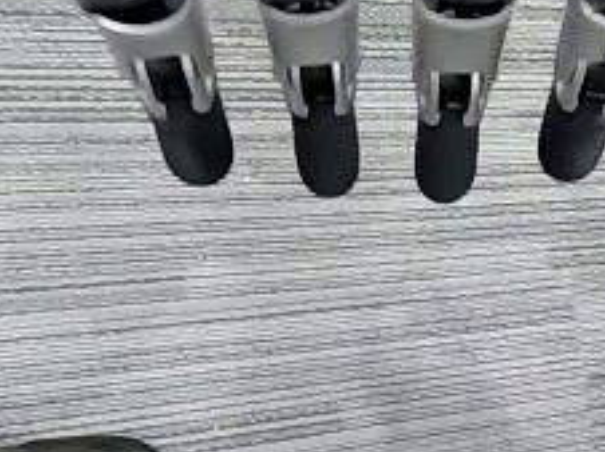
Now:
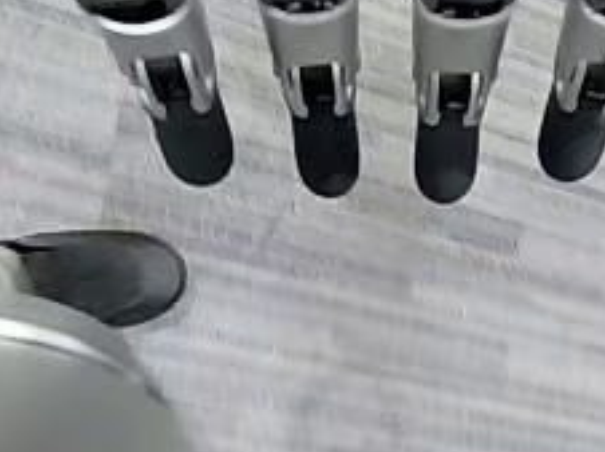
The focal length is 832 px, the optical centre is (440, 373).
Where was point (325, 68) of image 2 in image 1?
on the gripper
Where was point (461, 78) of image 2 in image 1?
on the gripper
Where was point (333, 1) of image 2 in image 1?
on the gripper
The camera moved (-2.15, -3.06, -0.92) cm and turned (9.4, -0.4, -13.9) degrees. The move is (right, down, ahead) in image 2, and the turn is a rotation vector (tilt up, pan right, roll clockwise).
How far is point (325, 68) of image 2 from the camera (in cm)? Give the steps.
Match in image 1: it moves with the camera, so can't triangulate
Depth by eye ≈ 16.7 cm
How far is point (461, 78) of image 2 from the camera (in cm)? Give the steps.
Match in image 1: it moves with the camera, so can't triangulate
Depth by eye ≈ 14.8 cm
